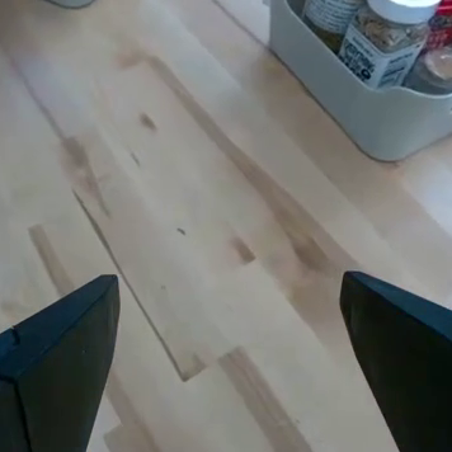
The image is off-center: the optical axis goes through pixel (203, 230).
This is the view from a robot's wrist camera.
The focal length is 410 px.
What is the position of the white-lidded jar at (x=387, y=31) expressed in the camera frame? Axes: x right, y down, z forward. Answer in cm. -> (12.5, -12.9, 27.2)
